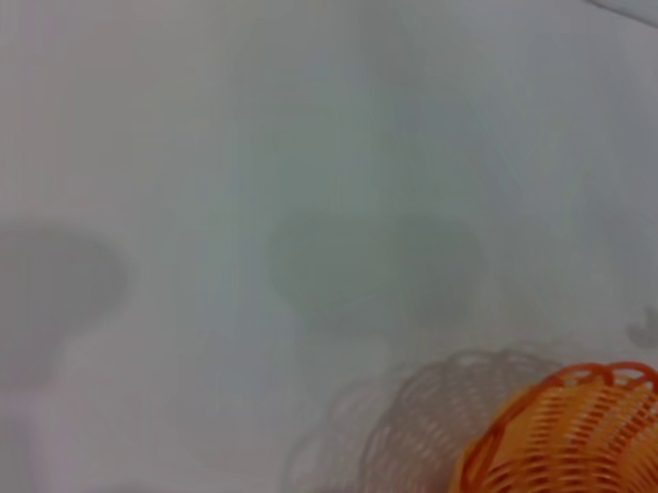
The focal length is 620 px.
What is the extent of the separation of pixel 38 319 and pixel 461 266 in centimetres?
17.7

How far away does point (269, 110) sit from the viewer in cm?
25.2

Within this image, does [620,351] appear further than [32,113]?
Yes

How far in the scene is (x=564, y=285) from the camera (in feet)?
1.051

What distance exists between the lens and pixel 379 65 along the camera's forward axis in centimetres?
29.8

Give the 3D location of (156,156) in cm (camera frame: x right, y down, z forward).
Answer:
(-5.7, -3.2, 21.8)

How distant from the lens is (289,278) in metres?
0.231

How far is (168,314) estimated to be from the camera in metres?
0.202

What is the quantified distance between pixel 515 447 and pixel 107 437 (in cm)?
14.0

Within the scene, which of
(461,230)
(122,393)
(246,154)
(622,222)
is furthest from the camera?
(622,222)

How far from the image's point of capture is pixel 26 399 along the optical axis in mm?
173

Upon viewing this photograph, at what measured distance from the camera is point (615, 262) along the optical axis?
1.155 feet

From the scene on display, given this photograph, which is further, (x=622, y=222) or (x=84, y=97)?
(x=622, y=222)

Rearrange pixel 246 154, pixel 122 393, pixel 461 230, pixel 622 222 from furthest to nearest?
pixel 622 222 → pixel 461 230 → pixel 246 154 → pixel 122 393

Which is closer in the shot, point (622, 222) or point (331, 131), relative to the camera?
point (331, 131)

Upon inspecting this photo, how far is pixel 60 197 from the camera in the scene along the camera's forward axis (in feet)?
0.641

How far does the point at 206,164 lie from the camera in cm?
22.8

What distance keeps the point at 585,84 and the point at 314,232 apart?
0.248m

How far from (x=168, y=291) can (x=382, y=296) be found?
0.293ft

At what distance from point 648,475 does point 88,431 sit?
215 millimetres

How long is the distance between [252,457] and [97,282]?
0.074 m

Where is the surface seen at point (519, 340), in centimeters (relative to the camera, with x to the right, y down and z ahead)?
(9.0, 4.2, 28.8)

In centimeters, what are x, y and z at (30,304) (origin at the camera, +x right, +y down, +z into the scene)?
(-8.4, 1.6, 18.1)
